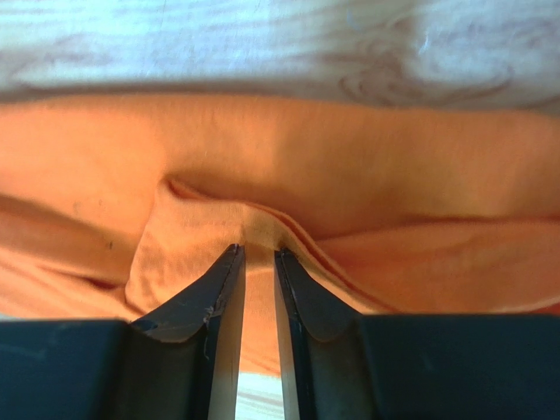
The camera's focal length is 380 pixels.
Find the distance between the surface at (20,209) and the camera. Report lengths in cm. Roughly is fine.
about 17 cm
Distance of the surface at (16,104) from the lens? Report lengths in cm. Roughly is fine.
about 14 cm
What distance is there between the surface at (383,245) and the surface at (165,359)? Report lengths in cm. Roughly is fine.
about 10 cm
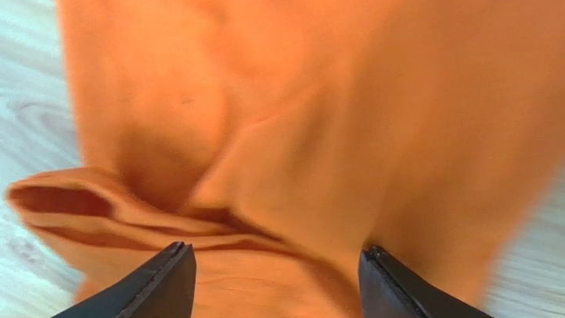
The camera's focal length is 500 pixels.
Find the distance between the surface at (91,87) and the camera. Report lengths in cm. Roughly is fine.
about 19 cm
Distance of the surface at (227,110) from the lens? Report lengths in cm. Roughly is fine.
about 17 cm
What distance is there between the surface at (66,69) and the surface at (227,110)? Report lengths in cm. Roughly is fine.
about 7 cm
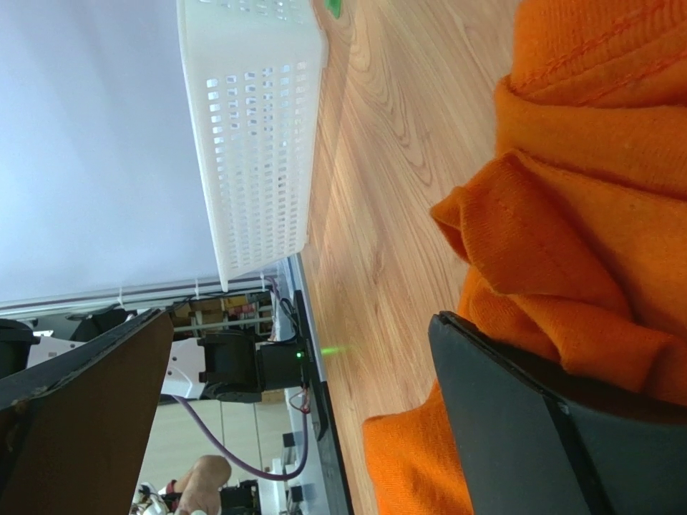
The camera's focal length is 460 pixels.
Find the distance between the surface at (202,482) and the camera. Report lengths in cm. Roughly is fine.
about 103 cm
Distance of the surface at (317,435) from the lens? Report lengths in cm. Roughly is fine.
about 60 cm
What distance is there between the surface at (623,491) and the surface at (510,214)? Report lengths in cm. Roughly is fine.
about 6 cm
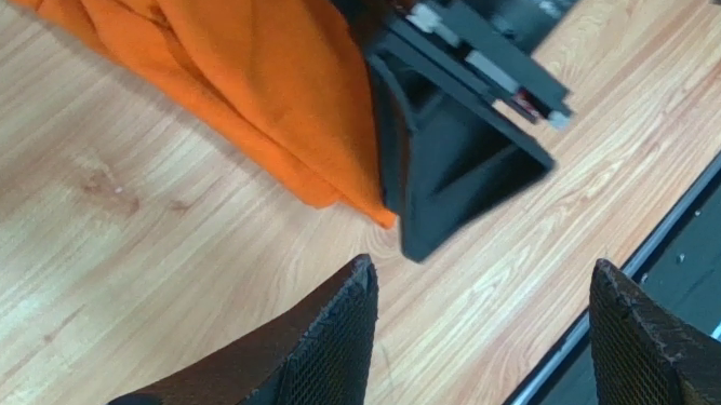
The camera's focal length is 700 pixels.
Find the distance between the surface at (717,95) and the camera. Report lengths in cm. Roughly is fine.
about 50 cm
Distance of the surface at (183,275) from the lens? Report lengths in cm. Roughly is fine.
about 35 cm
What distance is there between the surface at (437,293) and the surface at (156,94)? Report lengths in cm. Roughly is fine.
about 20 cm
